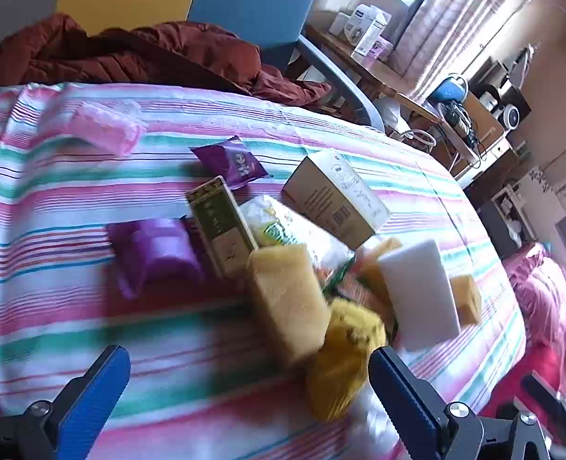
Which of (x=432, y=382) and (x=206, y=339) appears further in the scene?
(x=432, y=382)

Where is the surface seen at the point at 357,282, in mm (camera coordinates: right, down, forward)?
(68, 47, 253)

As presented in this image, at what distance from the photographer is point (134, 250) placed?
156mm

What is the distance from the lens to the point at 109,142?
0.208 meters

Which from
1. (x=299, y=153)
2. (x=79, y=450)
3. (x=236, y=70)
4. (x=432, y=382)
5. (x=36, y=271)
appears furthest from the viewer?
(x=236, y=70)

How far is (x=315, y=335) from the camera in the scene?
0.152 metres

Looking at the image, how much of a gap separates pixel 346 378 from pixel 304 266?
0.076m

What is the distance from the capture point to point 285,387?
0.179m

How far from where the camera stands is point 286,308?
0.154m

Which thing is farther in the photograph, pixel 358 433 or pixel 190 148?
pixel 190 148

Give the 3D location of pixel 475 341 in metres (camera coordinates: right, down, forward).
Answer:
(0.293, 0.152, 0.332)

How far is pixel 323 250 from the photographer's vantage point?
0.225 metres

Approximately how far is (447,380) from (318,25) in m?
1.381

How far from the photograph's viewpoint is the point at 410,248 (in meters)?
0.232

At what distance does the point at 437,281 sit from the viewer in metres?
0.223

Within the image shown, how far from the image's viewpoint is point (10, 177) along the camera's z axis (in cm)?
16.4

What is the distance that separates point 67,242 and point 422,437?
0.734ft

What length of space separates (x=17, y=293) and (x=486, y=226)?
9.215 ft

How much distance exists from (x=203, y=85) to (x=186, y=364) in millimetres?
390

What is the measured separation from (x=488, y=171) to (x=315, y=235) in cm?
260.6

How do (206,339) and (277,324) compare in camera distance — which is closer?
(277,324)

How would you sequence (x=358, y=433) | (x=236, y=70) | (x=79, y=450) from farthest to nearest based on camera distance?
(x=236, y=70) → (x=358, y=433) → (x=79, y=450)

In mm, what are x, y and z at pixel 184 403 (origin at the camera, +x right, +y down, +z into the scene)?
(-58, 103, 142)
